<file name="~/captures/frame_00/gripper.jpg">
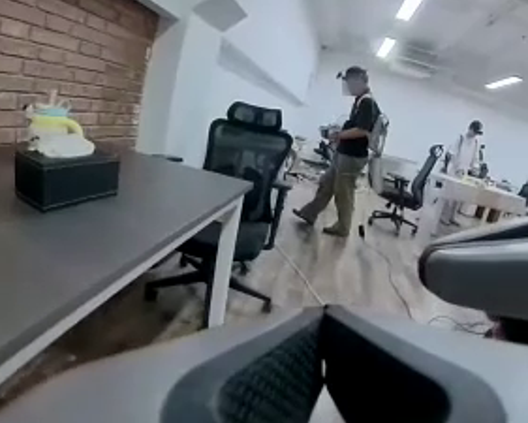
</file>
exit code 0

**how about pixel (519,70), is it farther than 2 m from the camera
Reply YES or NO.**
YES.

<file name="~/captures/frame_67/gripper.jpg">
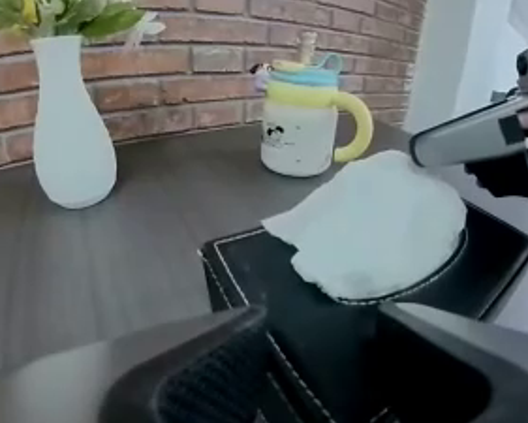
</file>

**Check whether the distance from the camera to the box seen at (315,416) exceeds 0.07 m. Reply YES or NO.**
YES.

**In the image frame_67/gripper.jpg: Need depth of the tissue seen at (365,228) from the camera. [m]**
0.15 m.

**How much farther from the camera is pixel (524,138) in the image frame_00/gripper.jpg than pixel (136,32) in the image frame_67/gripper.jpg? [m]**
3.09 m.

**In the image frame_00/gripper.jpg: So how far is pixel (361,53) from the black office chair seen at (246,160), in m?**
3.78 m.

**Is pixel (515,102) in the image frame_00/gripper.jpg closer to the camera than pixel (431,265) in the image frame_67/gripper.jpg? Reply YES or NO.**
NO.

